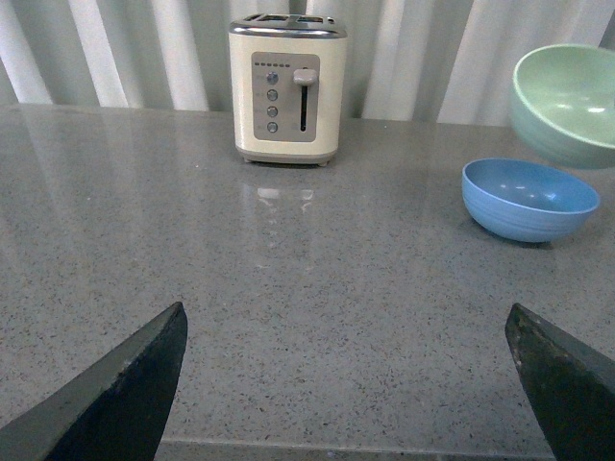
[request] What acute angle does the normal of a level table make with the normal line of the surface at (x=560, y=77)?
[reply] approximately 84°
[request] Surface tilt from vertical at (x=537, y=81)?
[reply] approximately 11°
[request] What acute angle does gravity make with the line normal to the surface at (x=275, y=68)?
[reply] approximately 90°
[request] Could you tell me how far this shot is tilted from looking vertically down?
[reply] approximately 59°
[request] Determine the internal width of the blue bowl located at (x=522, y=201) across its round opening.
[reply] approximately 12.7 cm
